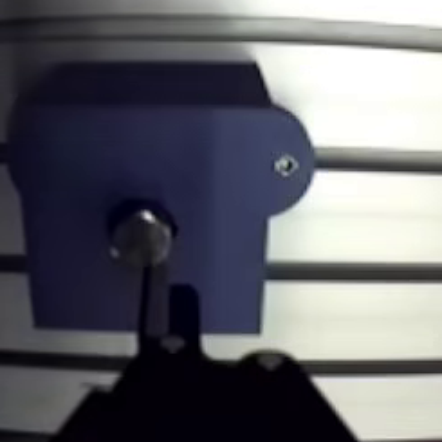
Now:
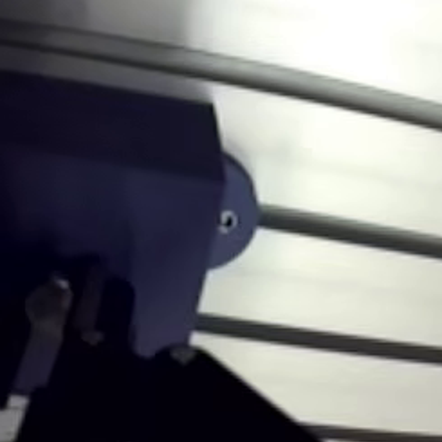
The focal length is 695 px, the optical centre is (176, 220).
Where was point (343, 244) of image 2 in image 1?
[388, 174]
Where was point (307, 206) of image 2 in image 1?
[347, 143]
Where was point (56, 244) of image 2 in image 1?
[122, 183]
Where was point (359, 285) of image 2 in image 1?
[410, 213]
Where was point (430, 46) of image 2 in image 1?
out of view
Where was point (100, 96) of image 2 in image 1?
[144, 67]
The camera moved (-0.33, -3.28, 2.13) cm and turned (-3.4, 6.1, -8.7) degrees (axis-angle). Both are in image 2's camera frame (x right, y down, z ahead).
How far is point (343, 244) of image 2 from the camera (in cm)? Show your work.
Match in image 1: (388, 174)
Lens distortion: too large to triangulate
Estimated depth ≈ 25.4 cm
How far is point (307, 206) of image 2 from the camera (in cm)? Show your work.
Match in image 1: (347, 143)
Lens distortion: too large to triangulate
Estimated depth ≈ 24.7 cm
